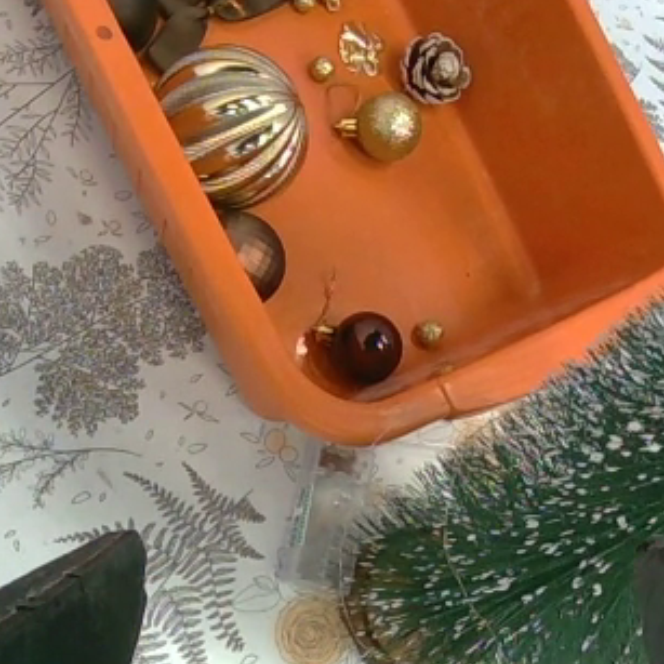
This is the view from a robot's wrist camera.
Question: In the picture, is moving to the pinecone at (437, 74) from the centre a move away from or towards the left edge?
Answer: away from

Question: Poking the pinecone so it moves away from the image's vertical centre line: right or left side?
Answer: left

